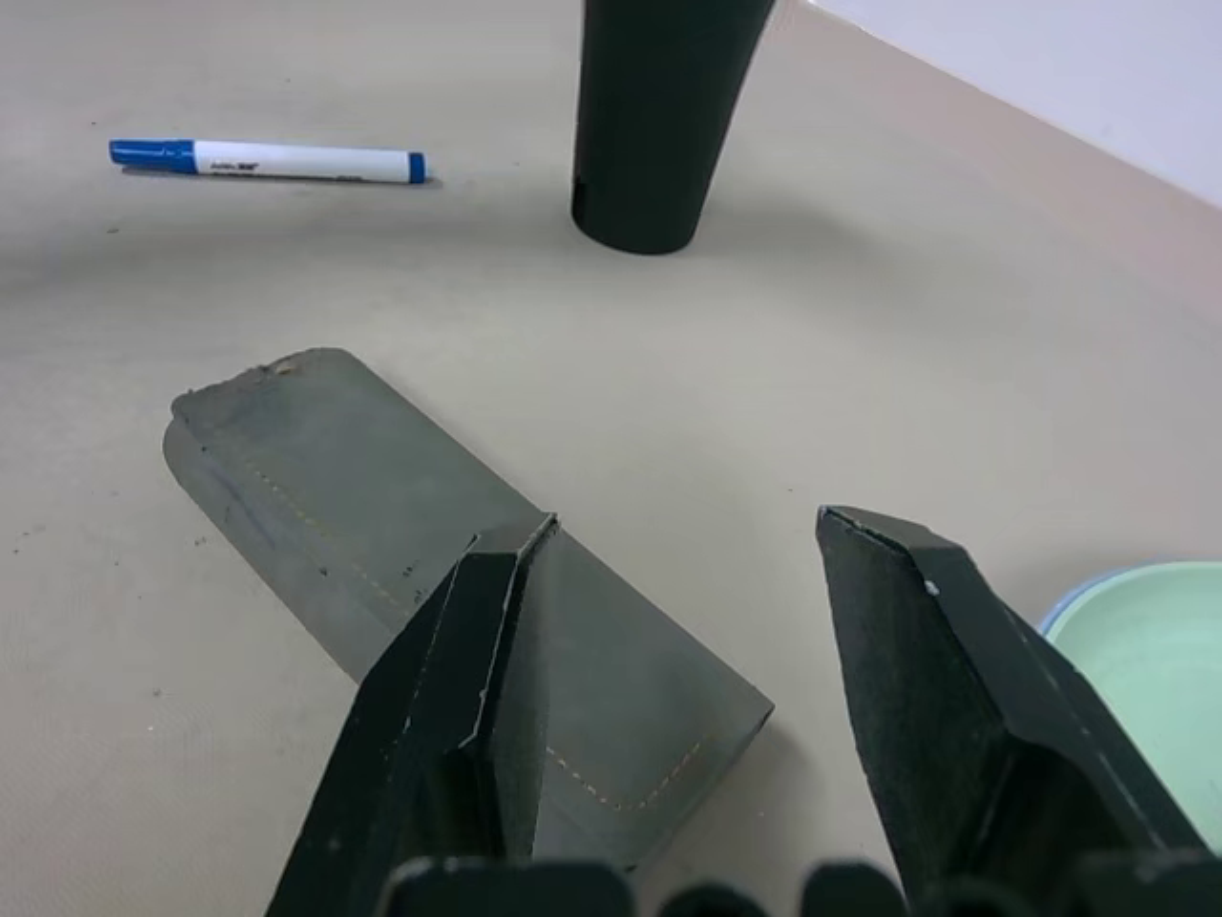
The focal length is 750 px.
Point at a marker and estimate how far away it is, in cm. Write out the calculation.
Pixel: (193, 157)
Edges: (109, 153), (424, 168)
Size in pixels = √((424 − 109)² + (168 − 153)²) = 315 px
Physical size ≈ 12.3 cm
Distance = focal length × physical size / size in pixels = 750 × 12.3 / 315 = 29.3 cm
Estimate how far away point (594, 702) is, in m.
0.152
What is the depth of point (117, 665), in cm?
16.5
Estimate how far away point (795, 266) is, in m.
0.330
